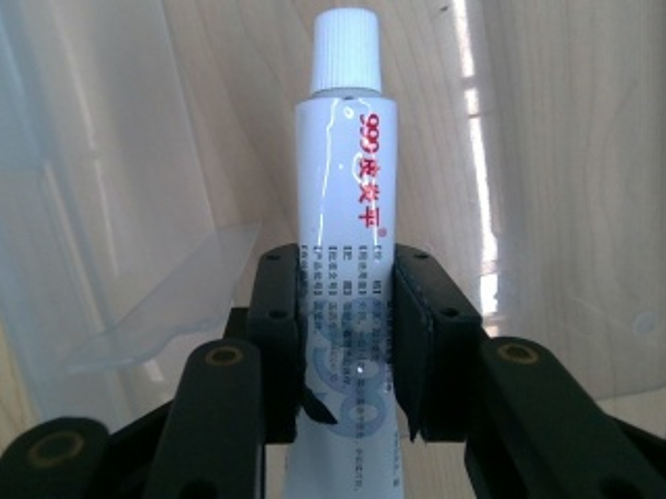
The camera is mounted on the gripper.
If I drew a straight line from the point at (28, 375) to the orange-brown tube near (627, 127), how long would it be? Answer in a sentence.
This photo doesn't show any orange-brown tube.

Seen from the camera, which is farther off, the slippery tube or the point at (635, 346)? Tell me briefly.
Probably the point at (635, 346).

